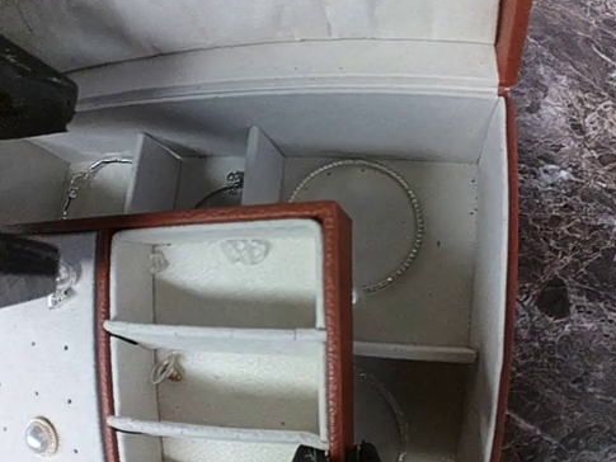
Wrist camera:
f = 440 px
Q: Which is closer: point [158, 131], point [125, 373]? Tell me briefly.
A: Of the two, point [158, 131] and point [125, 373], the one nearest the camera is point [125, 373].
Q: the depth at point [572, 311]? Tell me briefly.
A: Measured from the camera, point [572, 311] is 156 millimetres away.
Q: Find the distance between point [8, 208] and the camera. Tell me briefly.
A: Along the camera's viewing axis, point [8, 208] is 186 millimetres out.
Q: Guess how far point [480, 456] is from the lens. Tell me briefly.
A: Along the camera's viewing axis, point [480, 456] is 107 millimetres out.
